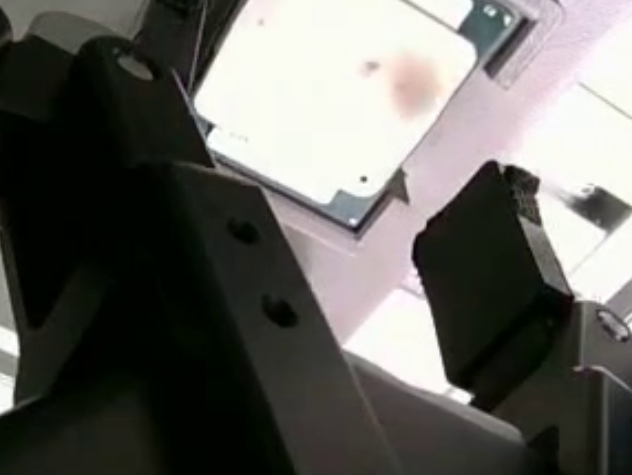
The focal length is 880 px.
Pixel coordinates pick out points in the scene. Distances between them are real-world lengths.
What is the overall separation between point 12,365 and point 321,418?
0.187m

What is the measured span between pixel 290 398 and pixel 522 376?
59 mm

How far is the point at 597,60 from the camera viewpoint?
0.626ft

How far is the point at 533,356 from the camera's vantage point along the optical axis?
0.126m

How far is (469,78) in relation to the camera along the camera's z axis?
19.0cm

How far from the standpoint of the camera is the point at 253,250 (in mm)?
89

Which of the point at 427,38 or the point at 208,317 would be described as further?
the point at 427,38

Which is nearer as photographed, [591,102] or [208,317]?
[208,317]

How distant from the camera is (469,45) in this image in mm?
168

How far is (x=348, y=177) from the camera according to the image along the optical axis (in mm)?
181

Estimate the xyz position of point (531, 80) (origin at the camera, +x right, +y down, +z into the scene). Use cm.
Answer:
(4.6, -3.3, 19.2)

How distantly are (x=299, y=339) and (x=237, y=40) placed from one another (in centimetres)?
9.4

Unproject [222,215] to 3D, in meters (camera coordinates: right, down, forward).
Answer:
(-0.010, -0.002, 0.091)

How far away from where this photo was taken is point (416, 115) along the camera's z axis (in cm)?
17.5

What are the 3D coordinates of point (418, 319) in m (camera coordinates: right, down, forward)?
(0.027, 0.022, 0.231)

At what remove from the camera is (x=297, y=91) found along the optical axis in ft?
0.557

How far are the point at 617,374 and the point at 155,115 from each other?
0.067m

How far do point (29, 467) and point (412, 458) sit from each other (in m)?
0.039

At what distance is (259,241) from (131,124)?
0.023 meters

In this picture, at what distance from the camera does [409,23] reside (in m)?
0.165
